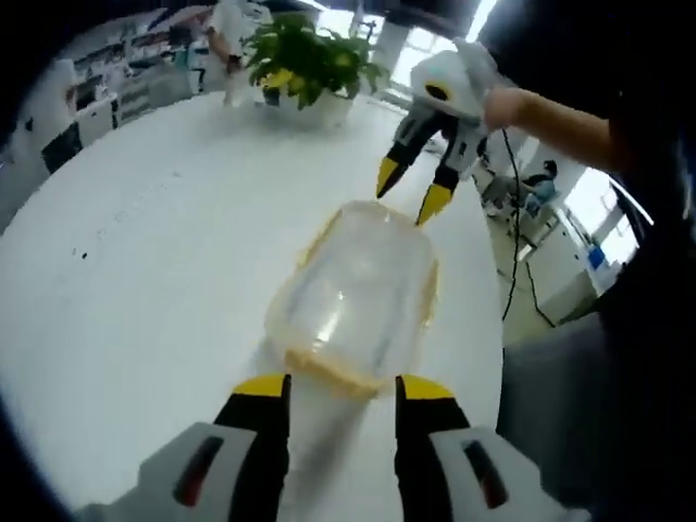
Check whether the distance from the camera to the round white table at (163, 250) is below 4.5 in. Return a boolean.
False
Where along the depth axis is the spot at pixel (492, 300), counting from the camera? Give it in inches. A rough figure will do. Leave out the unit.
13
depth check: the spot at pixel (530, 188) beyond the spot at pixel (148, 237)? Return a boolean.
True
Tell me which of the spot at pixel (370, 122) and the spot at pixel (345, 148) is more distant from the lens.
spot at pixel (370, 122)
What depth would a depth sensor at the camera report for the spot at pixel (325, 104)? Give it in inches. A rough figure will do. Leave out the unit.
18
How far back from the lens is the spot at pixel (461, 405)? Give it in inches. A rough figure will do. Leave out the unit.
8
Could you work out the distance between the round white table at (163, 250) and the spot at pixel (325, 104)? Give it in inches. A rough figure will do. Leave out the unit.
19
